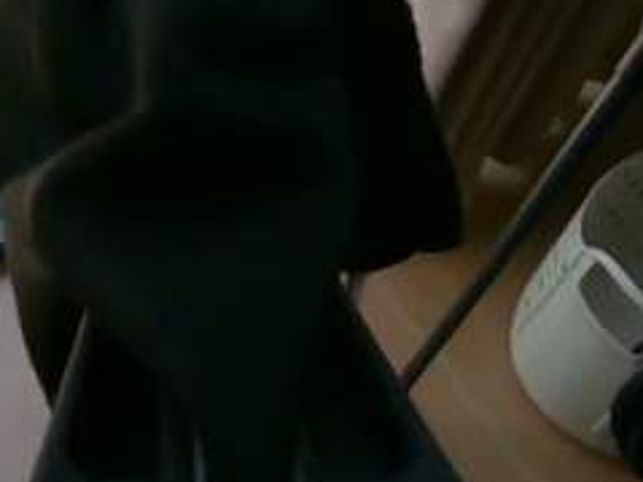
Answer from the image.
Compute the depth of the point at [609, 327] in camera coordinates. Give it in m. Leave out the unit.
1.14
Would you say the point at [544, 391] lies more than 0.67 metres from where the camera is?
Yes
If I'm looking through this camera, how far away is the point at [569, 356] (m)? Leave out the unit.
1.22
Depth reading at the point at [563, 1] (m)? Leave out the unit.
1.20
depth of the point at [520, 74]
Give it in m. Leave out the unit.
1.30
What's the length of the vector from the point at [437, 364] to the point at [520, 74] (m)? Leave out the unit.
0.43
what depth is the point at [458, 20] at
Give it in m. Leave out the unit.
1.13
Estimate the true distance between the point at [458, 20] and the point at [569, 356]. Give it in m. Leave out the unit.
0.45
